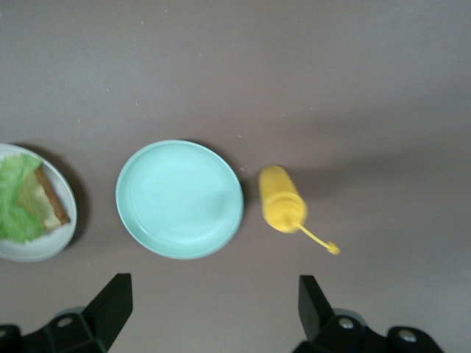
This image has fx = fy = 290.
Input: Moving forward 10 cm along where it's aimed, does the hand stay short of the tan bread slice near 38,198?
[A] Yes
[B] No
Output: [A]
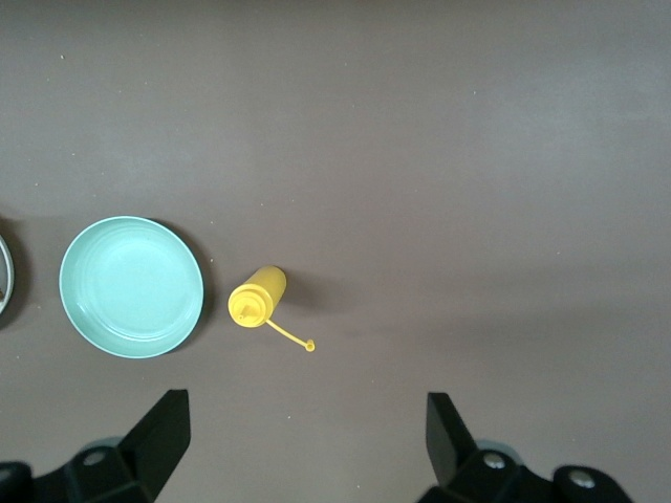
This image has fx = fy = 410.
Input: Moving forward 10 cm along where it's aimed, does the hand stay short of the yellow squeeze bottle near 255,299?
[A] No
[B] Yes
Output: [B]
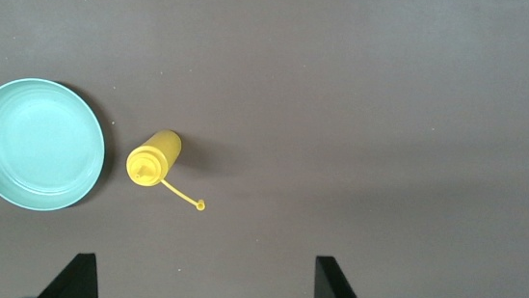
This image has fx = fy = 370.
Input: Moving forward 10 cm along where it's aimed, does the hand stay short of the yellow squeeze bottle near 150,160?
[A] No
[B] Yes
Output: [B]
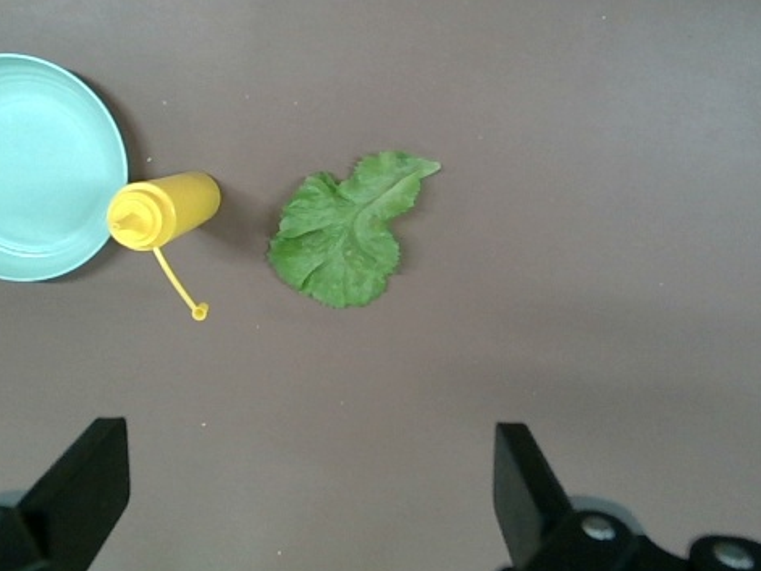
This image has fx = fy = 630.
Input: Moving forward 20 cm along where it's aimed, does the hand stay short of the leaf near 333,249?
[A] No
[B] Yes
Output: [B]
